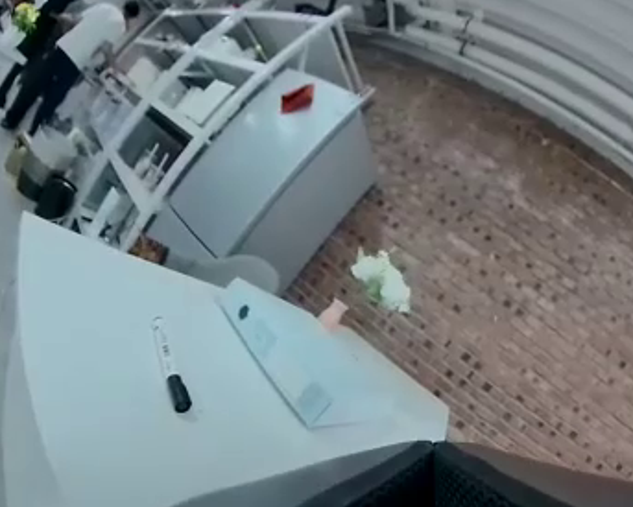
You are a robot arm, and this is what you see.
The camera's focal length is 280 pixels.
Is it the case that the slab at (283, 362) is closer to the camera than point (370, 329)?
Yes
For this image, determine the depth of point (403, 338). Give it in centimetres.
136.3 centimetres
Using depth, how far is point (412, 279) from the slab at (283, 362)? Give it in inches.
45.9 inches
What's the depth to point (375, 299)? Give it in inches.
25.4 inches
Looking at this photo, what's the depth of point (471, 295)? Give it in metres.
1.278 metres
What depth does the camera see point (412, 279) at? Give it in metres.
1.443 metres
